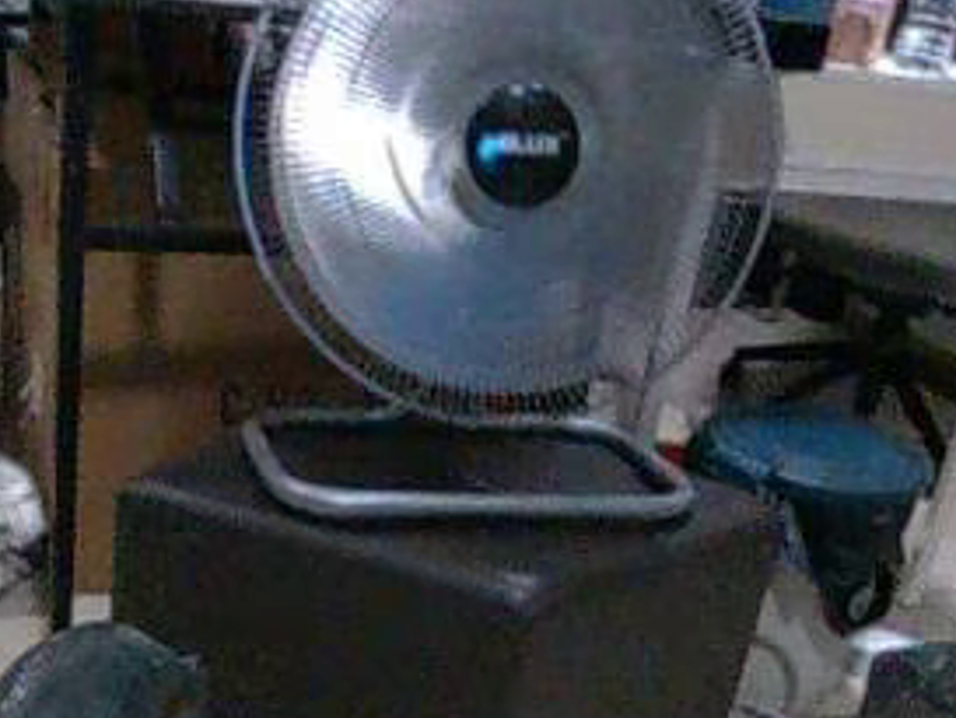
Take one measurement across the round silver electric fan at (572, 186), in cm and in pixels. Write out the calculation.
Physical size ≈ 43.0 cm
Edges: (238, 183), (771, 189)
Apparent size = √((771 − 238)² + (189 − 183)²) = 533 px
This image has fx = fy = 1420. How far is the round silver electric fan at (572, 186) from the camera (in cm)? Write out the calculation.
Distance from the camera = focal length × physical size ÷ apparent size = 1420 × 43.0 ÷ 533 = 114.6 cm
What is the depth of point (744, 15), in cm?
112.2
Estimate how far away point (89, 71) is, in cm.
118.6
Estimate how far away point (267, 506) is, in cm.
114.3
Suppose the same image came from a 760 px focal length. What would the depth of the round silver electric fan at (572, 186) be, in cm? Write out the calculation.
Distance from the camera = focal length × physical size ÷ apparent size = 760 × 43.0 ÷ 533 = 61.3 cm
